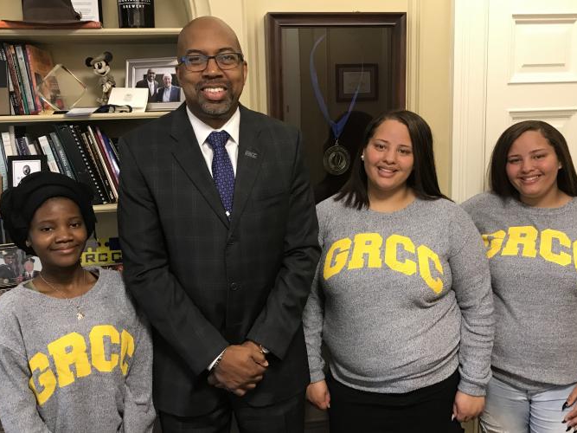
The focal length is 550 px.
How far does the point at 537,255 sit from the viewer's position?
5.16 ft

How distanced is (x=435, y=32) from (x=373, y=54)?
0.26m

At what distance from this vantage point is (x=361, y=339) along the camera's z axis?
150cm

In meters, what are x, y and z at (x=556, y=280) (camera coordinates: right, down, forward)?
(0.76, 0.18, 1.54)

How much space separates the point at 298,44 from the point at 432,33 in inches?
20.7

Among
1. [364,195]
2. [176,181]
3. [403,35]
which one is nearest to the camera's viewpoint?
[176,181]

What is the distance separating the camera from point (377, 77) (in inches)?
81.7

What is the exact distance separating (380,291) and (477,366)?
1.17ft

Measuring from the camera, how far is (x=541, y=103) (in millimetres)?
2059

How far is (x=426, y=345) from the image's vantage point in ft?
4.84

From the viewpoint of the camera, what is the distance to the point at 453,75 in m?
2.05

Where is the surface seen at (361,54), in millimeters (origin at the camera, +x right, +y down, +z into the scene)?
(273, -609, 2047)

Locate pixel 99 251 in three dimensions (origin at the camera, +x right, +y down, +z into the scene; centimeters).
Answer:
(-73, 14, 214)

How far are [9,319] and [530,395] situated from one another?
1446mm

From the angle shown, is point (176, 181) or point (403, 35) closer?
point (176, 181)

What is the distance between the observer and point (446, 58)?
2097 millimetres

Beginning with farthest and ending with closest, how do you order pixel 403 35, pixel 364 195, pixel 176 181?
pixel 403 35
pixel 364 195
pixel 176 181

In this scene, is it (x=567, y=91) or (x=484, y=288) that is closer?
(x=484, y=288)

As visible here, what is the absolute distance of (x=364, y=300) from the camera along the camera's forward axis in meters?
1.49

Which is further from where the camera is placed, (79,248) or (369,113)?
(369,113)

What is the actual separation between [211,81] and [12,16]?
1107 mm

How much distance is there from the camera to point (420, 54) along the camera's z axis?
208 centimetres

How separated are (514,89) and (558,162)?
0.54 metres
